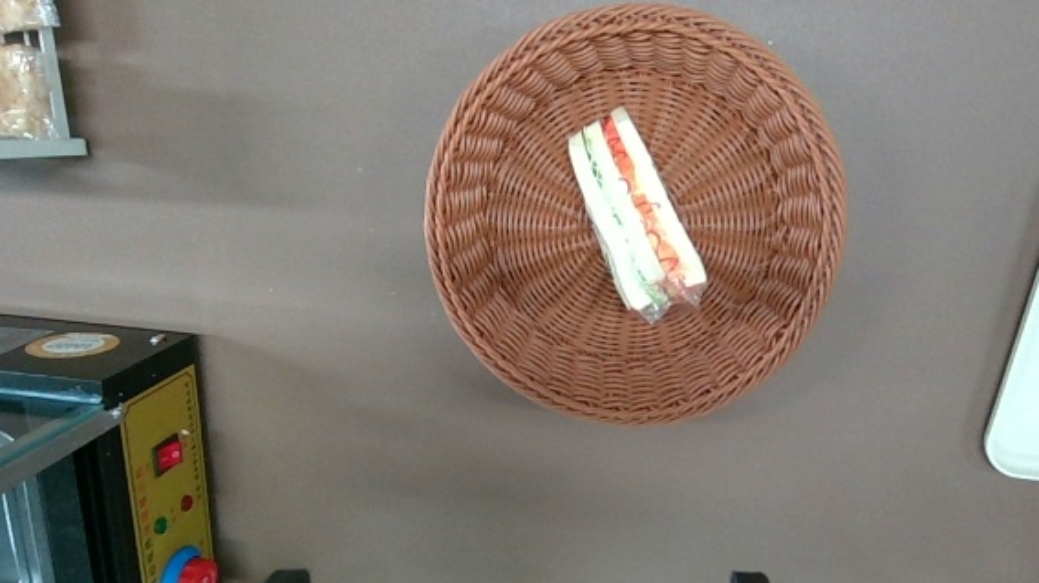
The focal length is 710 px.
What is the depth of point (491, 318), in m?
0.544
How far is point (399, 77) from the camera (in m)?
0.525
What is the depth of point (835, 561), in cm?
62.7
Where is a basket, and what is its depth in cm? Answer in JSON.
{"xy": [734, 134], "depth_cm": 50.9}
